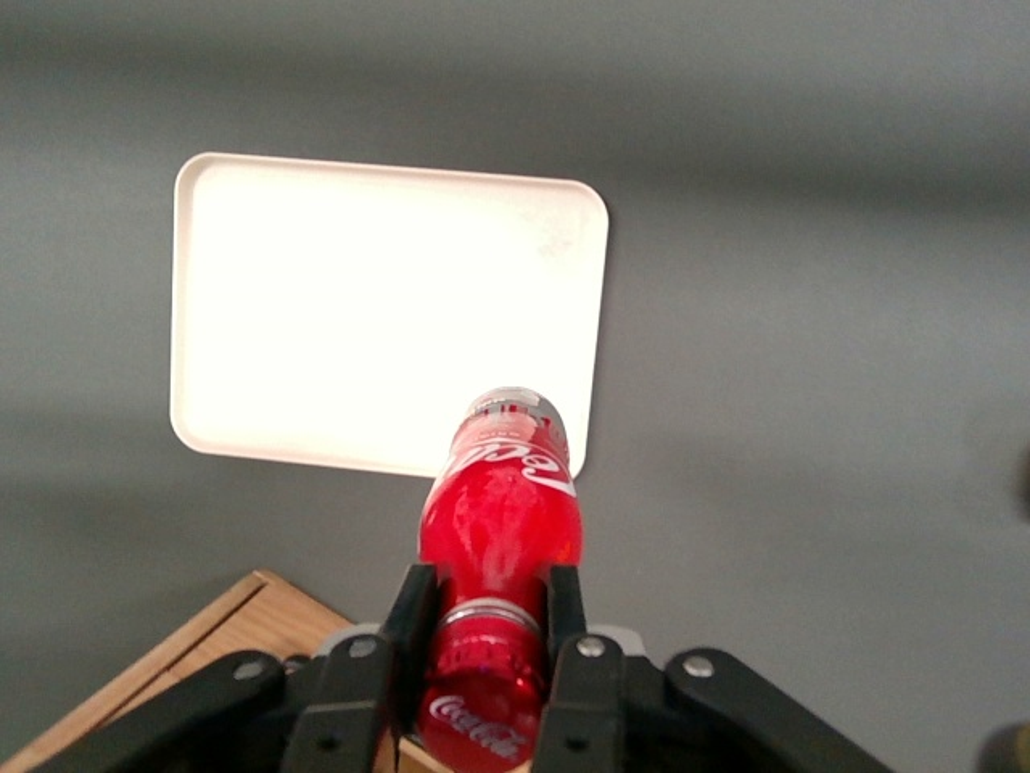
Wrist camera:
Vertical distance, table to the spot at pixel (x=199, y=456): 0.0 in
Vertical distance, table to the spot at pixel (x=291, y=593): 0.6 in
